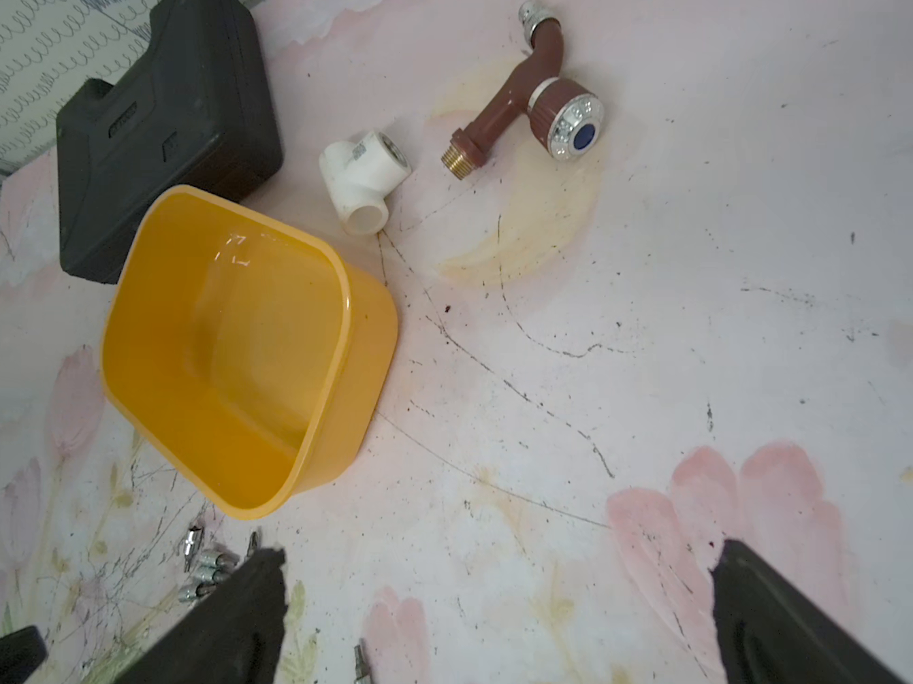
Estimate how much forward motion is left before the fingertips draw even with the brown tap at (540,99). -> Roughly 22.3 centimeters.
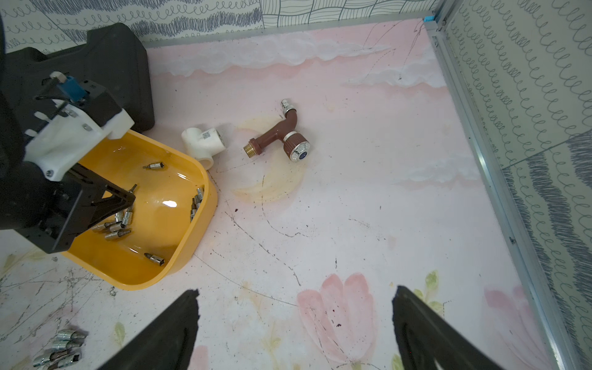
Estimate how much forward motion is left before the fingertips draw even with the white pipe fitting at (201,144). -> Roughly 24.8 centimeters.
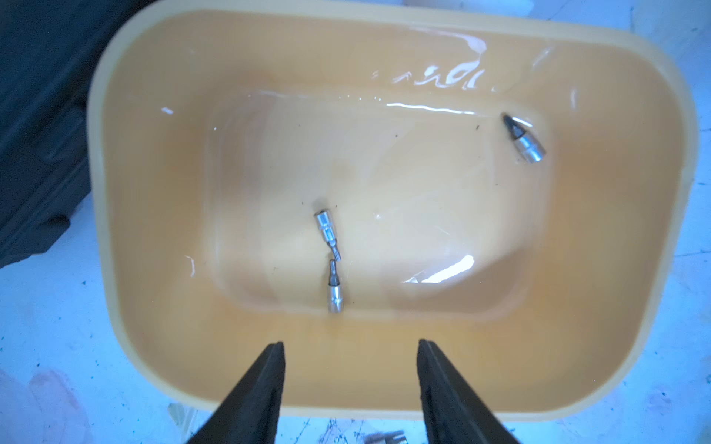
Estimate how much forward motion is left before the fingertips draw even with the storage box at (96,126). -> Roughly 3.8 centimeters.
